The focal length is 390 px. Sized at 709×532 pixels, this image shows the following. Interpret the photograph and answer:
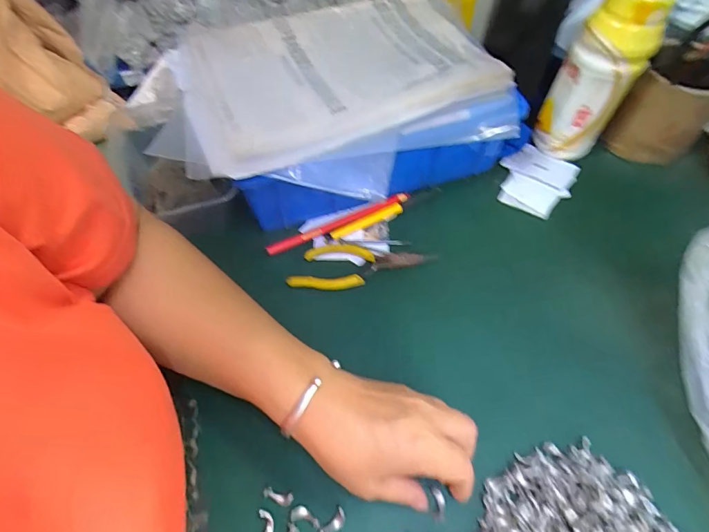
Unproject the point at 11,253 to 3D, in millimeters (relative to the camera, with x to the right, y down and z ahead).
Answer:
(-143, -5, 163)

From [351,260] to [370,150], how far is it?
0.363ft

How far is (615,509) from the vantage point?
25.7 centimetres

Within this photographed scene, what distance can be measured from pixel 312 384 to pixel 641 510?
0.783 ft

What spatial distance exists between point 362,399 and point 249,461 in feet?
0.365

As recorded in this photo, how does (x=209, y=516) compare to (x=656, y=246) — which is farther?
(x=656, y=246)

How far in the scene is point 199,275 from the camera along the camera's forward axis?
27.9 centimetres

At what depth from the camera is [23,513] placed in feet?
0.490

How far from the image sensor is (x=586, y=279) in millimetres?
378

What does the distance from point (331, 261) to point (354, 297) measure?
0.155ft

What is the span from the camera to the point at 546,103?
0.444 meters

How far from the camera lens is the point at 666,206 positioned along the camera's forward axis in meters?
0.436

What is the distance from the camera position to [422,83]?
0.383 meters

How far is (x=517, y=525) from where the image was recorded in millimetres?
264

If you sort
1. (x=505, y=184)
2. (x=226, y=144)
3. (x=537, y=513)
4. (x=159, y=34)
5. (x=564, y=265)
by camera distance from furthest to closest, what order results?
(x=159, y=34) → (x=505, y=184) → (x=564, y=265) → (x=226, y=144) → (x=537, y=513)

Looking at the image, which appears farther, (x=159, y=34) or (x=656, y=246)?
(x=159, y=34)

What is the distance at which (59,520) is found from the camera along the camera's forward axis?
16.0 cm

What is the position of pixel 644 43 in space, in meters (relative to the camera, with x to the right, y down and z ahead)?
(0.258, -0.198, 0.347)

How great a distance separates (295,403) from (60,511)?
4.59 inches

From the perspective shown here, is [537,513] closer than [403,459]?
No

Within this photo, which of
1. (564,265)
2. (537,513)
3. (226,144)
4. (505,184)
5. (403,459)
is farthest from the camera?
(505,184)

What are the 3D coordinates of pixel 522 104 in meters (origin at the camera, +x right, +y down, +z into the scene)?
(0.167, -0.161, 0.389)

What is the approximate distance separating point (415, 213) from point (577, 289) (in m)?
0.172
